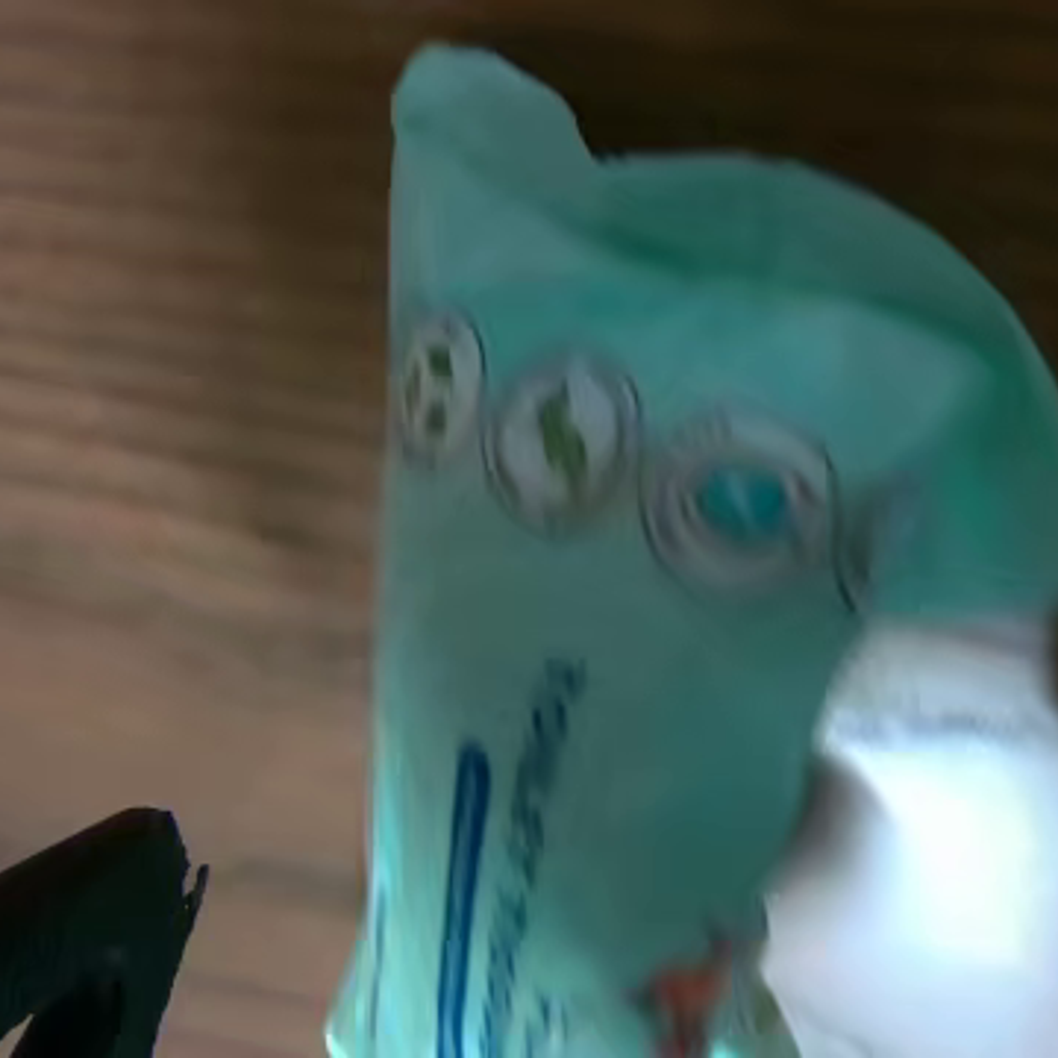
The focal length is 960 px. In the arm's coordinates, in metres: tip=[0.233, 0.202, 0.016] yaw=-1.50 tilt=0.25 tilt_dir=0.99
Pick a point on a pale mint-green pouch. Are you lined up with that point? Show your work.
Pale mint-green pouch: at (639, 589)
Spot straight below the gripper: (637, 869)
Gap right in the picture ≈ 0.002 m
Gap up in the picture ≈ 0.035 m
Picture right, in the arm's axes = (cos(yaw), sin(yaw)) = (cos(-1.50), sin(-1.50)) = (0.071, -0.997)
Picture up, in the arm's axes = (-sin(yaw), cos(yaw)) = (0.997, 0.071)
Move = gap right · picture right + gap up · picture up = 0.002 · (0.071, -0.997) + 0.035 · (0.997, 0.071) = (0.035, 0.000) m
Target = tip + move = (0.233, 0.202) + (0.035, 0.000) = (0.268, 0.202) m
Distance to move = √(0.035² + 0.000²) = 0.035 m
Lined up (within 0.02 m)? 0.035 ≥ 0.02, so no
